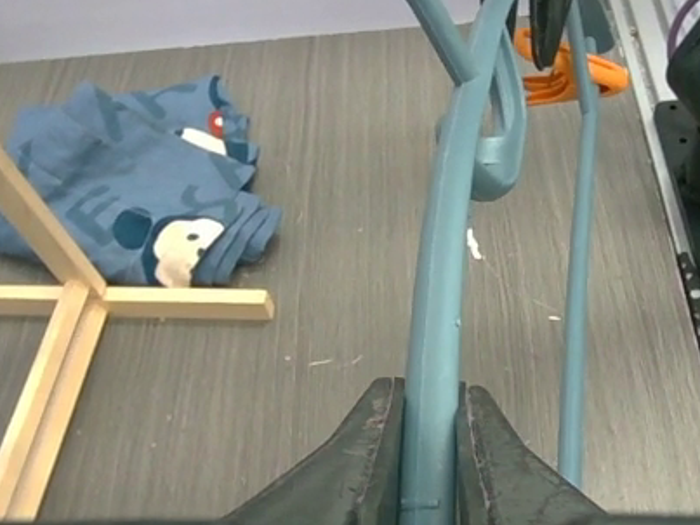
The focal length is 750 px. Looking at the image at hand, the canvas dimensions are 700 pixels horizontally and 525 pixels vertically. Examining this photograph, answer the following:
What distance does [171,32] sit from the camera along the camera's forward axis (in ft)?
2.774

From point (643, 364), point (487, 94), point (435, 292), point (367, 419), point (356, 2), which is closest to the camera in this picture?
point (367, 419)

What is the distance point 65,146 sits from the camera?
631 mm

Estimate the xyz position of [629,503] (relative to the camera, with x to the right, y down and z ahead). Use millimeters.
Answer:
(173, 149, 441)

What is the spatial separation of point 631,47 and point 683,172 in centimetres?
18.2

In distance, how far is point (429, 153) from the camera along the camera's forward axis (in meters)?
0.652

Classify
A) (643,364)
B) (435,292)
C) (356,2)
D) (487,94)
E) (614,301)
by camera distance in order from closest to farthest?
1. (435,292)
2. (487,94)
3. (643,364)
4. (614,301)
5. (356,2)

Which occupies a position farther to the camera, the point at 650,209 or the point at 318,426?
the point at 650,209

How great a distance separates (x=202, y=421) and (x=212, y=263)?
0.122 meters

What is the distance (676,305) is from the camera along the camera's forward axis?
0.520m

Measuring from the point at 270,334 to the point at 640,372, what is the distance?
0.268 metres

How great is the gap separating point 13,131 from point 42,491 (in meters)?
0.342

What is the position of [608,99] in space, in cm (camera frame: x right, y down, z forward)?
(23.2, -14.5, 65.8)

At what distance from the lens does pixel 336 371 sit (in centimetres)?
53.8

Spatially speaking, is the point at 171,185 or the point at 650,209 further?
the point at 171,185

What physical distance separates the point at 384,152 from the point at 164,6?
32.5cm

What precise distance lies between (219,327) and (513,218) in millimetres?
243

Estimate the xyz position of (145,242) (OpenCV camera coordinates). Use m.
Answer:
(-0.155, -0.014, 0.599)

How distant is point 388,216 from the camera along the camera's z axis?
61.7 cm

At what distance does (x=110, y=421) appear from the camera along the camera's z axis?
545 millimetres

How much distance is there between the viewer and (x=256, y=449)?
1.675 ft

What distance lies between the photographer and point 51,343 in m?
0.537

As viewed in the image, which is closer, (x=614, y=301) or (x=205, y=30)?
(x=614, y=301)
